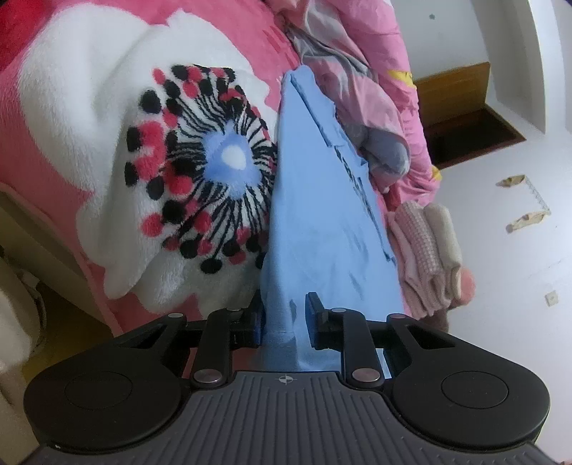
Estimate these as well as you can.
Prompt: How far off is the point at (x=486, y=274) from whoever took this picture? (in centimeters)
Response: Depth: 141.8cm.

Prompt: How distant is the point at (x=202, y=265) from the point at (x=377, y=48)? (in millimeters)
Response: approx 655mm

